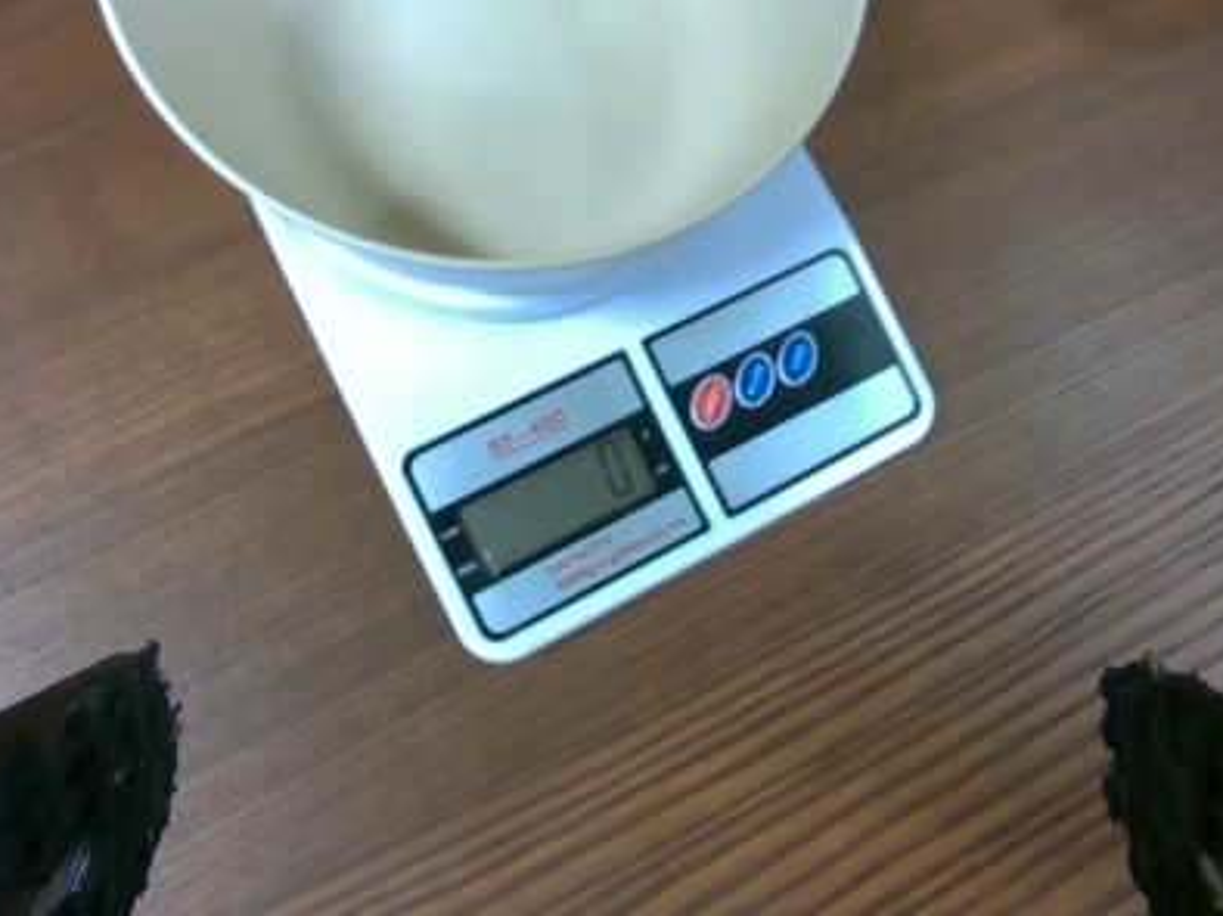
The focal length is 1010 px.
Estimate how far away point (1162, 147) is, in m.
0.350
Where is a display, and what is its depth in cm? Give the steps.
Position in the image: (588, 482)
Opposite edges: (471, 544), (643, 458)
Span in the image = sqrt((643 - 471)^2 + (544 - 458)^2) = 192 px
Real span: about 5.2 cm
Depth = focal length * real span / span in the image = 1010 * 5.2 / 192 = 27.4 cm
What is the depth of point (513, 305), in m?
0.270
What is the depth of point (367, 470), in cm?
28.7
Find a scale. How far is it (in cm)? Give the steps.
Position in the image: (609, 420)
Opposite edges: (367, 442), (844, 215)
Span in the image = sqrt((844 - 367)^2 + (442 - 215)^2) = 528 px
Real span: about 15.1 cm
Depth = focal length * real span / span in the image = 1010 * 15.1 / 528 = 28.9 cm
